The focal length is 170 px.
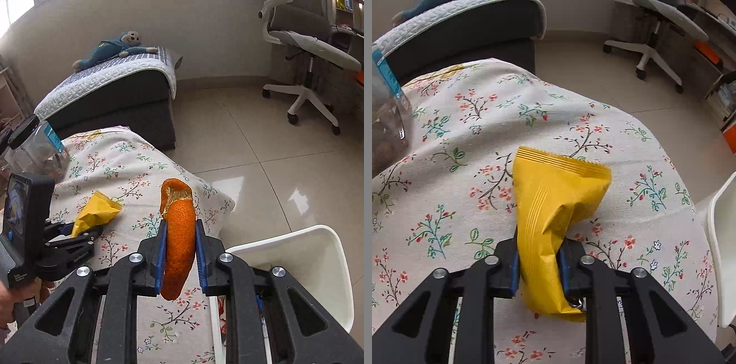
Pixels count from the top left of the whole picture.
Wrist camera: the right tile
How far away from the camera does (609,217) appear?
13.3cm

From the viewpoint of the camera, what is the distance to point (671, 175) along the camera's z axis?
6.16 inches

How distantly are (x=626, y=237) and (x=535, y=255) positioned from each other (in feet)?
0.275

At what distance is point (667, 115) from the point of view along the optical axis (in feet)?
2.048

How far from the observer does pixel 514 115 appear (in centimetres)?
15.1

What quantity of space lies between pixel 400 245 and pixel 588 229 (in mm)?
166

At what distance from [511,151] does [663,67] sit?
1155 millimetres

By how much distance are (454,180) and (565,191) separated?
0.101m

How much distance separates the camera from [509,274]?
2.78 inches

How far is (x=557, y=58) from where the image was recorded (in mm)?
720

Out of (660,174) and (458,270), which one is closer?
(458,270)

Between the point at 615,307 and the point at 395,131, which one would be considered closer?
the point at 615,307

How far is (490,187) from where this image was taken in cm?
13.3

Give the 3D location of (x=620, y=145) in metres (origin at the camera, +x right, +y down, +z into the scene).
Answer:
(0.069, -0.037, 0.165)

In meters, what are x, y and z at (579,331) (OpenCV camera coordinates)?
(0.022, 0.111, 0.093)

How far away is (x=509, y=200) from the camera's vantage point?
13.1 cm

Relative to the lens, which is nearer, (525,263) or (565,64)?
(525,263)
